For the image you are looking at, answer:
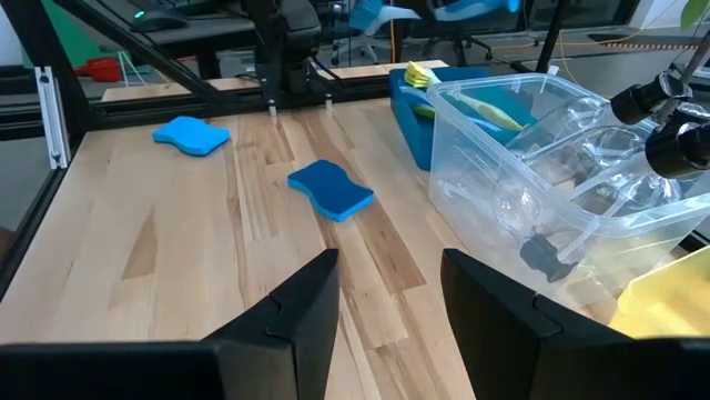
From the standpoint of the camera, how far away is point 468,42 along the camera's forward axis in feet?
11.608

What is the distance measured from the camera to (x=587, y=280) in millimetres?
326

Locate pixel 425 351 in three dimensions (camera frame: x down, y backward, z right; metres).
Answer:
(0.136, -0.323, 0.057)

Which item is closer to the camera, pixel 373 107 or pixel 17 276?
pixel 17 276

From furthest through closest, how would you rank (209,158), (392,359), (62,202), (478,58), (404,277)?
1. (478,58)
2. (209,158)
3. (62,202)
4. (404,277)
5. (392,359)

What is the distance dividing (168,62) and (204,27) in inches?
14.26

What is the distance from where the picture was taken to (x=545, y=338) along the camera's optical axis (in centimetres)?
5.8

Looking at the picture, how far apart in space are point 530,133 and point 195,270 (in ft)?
1.290

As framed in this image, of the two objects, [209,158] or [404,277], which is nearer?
[404,277]

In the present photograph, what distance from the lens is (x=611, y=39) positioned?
3948mm

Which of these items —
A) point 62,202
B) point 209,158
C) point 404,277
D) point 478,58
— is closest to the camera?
point 404,277

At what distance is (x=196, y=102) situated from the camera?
64.5 cm

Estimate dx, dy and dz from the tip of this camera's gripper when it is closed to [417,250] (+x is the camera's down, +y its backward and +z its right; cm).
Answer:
(3.9, -30.4, 5.3)

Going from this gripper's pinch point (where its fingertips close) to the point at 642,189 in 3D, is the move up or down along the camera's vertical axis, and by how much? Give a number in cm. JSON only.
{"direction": "up", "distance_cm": 2.6}

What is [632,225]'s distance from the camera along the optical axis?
9.36 inches

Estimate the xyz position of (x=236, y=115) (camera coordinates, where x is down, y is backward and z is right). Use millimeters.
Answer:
(-154, -650, -228)

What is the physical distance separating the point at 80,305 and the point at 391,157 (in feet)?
1.382

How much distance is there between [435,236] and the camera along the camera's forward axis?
43.2 cm

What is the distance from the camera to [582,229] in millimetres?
245

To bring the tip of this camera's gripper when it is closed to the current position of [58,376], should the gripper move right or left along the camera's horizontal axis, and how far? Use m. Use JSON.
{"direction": "left", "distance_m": 0.041}

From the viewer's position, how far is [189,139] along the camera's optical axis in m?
0.550

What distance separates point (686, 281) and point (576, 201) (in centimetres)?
18.9

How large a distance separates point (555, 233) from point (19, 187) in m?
0.643

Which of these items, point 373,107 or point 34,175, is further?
point 373,107

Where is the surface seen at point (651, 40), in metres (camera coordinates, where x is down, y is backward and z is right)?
(-1.769, -3.941, 3.208)

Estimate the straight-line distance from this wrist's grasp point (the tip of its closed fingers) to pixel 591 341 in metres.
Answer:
0.060

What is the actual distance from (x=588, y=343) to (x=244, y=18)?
1.080 metres
